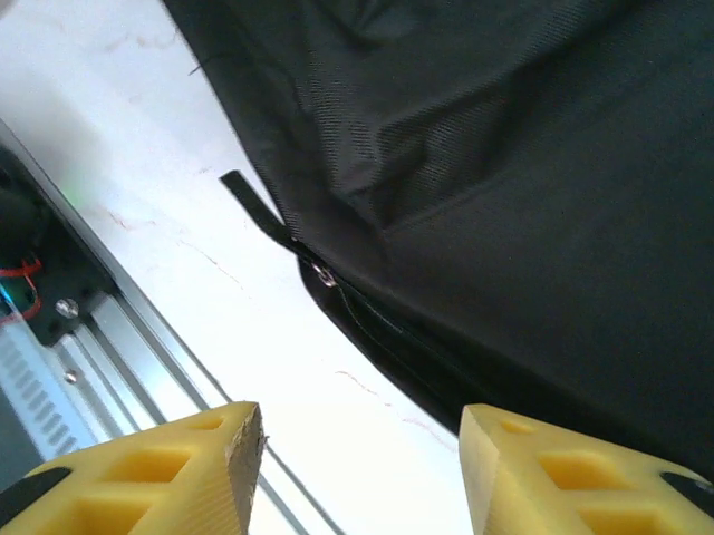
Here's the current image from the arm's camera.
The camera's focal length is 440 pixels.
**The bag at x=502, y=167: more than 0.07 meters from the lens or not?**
yes

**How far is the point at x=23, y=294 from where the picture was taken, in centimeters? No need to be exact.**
Estimated at 34 centimeters.

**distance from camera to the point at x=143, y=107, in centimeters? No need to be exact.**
The point at x=143, y=107 sits about 37 centimeters away.

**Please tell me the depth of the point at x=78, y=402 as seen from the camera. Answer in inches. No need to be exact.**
I'd say 12 inches.

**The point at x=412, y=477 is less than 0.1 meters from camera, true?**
no

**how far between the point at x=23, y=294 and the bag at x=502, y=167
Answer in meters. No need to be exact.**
approx 0.36 meters

